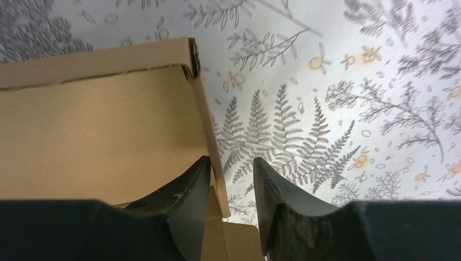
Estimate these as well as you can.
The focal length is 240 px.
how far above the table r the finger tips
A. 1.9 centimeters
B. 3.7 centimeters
B
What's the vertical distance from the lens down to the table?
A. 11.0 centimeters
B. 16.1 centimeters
B
